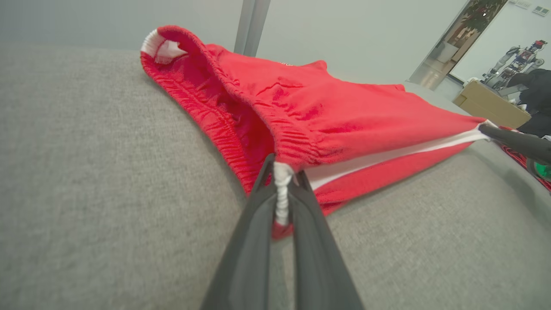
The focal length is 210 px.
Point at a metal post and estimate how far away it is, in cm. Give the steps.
Position in the image: (252, 22)
Opposite edges: (238, 23), (262, 28)
Size in the image = sqrt((262 - 238)**2 + (28 - 23)**2) = 25 px
Real size ~ 6.5 cm
Depth = focal length * real size / size in the image = 210 * 6.5 / 25 = 54.6 cm
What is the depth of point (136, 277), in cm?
7.7
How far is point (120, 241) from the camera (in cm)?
8.3
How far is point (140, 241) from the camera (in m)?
0.086
